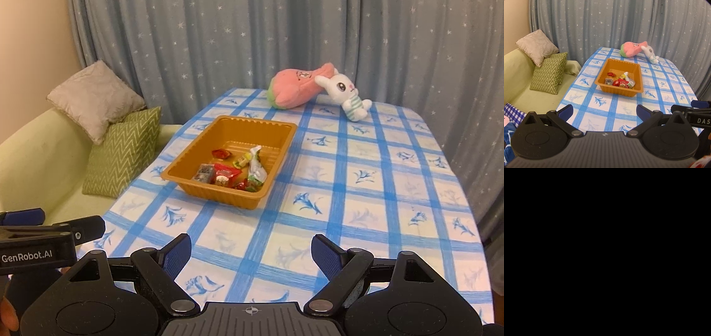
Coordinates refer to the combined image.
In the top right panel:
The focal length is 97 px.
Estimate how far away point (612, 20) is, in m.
0.839
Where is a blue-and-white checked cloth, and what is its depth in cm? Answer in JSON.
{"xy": [665, 80], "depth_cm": 57.3}
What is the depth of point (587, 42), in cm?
103.9
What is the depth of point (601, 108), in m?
0.388
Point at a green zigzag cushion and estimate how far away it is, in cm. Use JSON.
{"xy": [549, 73], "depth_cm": 84.0}
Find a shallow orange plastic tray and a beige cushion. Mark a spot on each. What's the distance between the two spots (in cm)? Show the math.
Shallow orange plastic tray: at (638, 77), depth ≈ 49.2 cm
Beige cushion: at (537, 46), depth ≈ 81.6 cm
Difference in the image plane ≈ 99.0 cm
Depth difference = 81.6 - 49.2 = 32.4 cm
Distance = √(difference in the image plane² + depth difference²) = √(99.0² + 32.4²) = 104.2 cm
